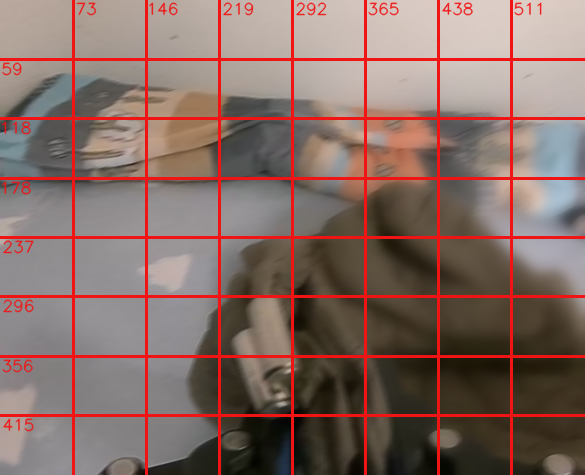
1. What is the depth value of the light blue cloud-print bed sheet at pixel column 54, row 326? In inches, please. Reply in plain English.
From the lens, the light blue cloud-print bed sheet at pixel column 54, row 326 is about 15.5 inches away.
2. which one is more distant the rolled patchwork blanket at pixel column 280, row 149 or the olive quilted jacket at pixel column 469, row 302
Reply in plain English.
Of the rolled patchwork blanket at pixel column 280, row 149 and the olive quilted jacket at pixel column 469, row 302, the one farther from the camera is the rolled patchwork blanket.
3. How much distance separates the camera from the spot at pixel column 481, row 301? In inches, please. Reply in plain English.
Relative to the camera, the spot at pixel column 481, row 301 sits at a depth of 14.3 inches.
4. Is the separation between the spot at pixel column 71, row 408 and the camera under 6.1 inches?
No
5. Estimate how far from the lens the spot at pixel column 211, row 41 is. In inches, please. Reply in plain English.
The camera depth at the spot at pixel column 211, row 41 is 40.4 inches.
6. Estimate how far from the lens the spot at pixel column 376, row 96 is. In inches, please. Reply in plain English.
The spot at pixel column 376, row 96 is at a depth of 43.7 inches.
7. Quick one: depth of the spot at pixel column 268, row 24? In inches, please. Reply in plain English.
Along the camera's viewing axis, the spot at pixel column 268, row 24 is 39.3 inches out.
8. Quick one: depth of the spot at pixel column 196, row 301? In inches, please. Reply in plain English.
The spot at pixel column 196, row 301 appears at a camera distance of 18.3 inches.
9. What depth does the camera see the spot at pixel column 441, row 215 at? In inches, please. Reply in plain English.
From the viewpoint of this photo, the spot at pixel column 441, row 215 is 16.9 inches away.
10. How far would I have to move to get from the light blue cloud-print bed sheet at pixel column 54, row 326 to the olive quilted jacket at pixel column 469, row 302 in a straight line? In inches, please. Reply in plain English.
distance from the light blue cloud-print bed sheet at pixel column 54, row 326 to the olive quilted jacket at pixel column 469, row 302 is roughly 19.3 inches
